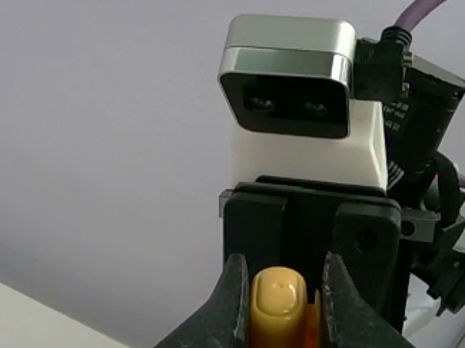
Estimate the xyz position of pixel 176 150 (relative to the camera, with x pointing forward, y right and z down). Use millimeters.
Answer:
(778, -74, -30)

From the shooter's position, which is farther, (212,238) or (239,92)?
(212,238)

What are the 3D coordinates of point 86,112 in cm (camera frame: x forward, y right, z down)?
(78.5, -19.4, -8.2)

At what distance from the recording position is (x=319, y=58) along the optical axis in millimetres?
167

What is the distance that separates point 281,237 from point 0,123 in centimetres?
70.7

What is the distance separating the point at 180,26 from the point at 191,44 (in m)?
0.03

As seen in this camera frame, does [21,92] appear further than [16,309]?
Yes

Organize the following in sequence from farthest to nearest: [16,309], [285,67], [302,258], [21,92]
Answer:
[21,92] > [16,309] > [302,258] > [285,67]

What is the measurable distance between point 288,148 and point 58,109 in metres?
0.65

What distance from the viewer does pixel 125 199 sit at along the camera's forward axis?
801 millimetres

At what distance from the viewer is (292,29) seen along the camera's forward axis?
0.17 m

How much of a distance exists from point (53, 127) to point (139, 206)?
15.8cm

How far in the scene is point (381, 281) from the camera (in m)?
0.18

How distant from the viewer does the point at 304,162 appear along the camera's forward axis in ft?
0.66

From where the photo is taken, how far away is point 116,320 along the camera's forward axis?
2.750 feet

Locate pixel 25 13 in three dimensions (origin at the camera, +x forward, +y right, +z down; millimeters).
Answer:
(771, -268, -208)

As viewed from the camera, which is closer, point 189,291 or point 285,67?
point 285,67

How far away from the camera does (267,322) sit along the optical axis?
0.12 metres

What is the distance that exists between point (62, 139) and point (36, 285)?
22.2 centimetres

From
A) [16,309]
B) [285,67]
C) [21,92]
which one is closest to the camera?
[285,67]

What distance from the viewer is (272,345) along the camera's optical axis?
12.3 cm

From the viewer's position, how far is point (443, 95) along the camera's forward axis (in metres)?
0.24
